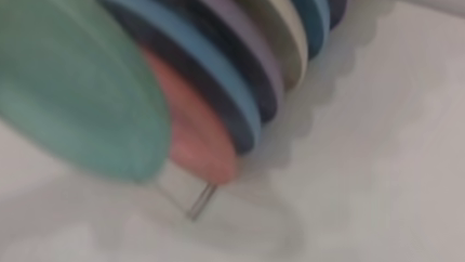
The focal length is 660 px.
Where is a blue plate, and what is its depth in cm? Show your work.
Pixel: (154, 26)
Edges: (176, 70), (208, 40)
Apparent span = √((208 − 176)² + (70 − 40)²) = 44 px
Actual span ≈ 3.3 cm
Distance from the camera = focal length × actual span ÷ apparent span = 660 × 3.3 ÷ 44 = 49.5 cm
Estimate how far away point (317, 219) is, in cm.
60.1
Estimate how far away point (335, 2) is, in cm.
59.6
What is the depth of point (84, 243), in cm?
70.2
